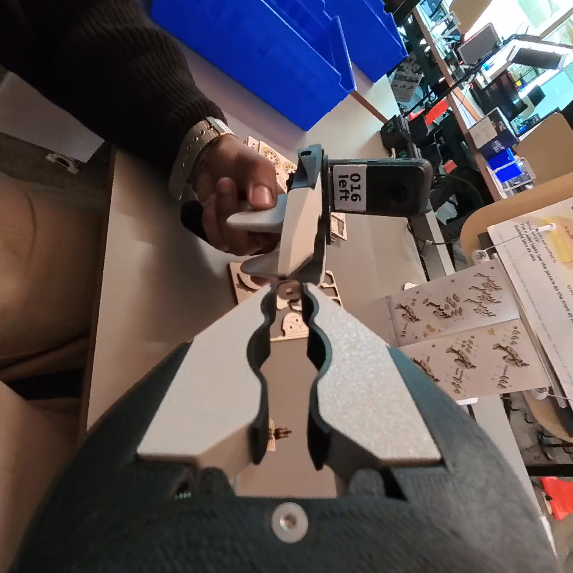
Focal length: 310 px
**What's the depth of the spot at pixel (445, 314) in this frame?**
0.436 m

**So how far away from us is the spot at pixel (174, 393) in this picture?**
0.076 m

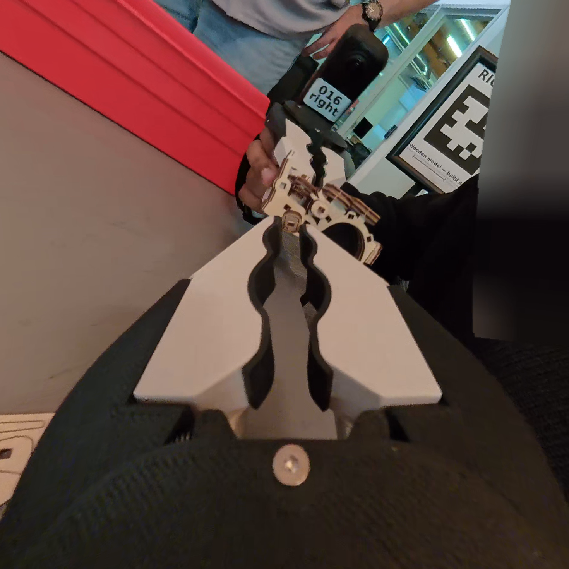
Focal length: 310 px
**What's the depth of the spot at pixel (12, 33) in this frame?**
0.263 m

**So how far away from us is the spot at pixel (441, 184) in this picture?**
0.750 m

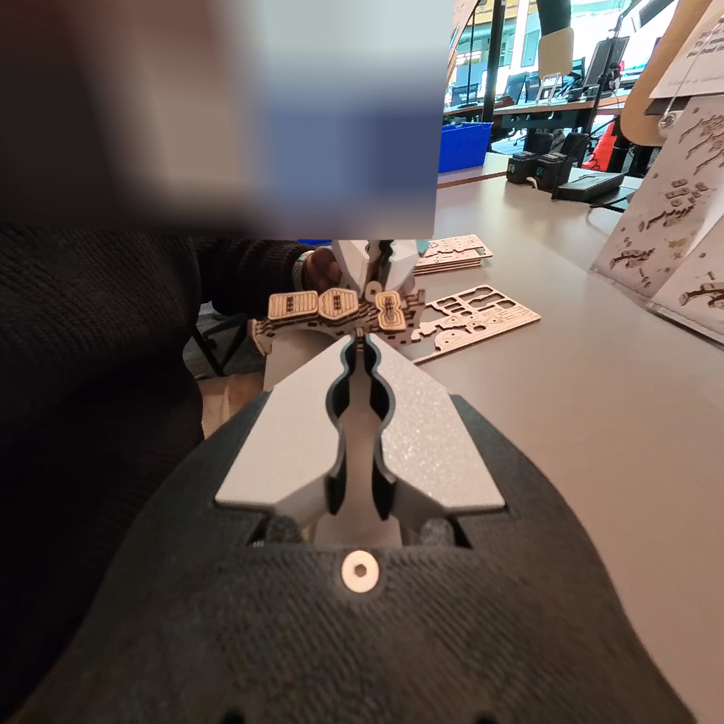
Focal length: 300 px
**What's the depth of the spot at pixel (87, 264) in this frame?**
0.215 m

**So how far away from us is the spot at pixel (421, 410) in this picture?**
0.088 m

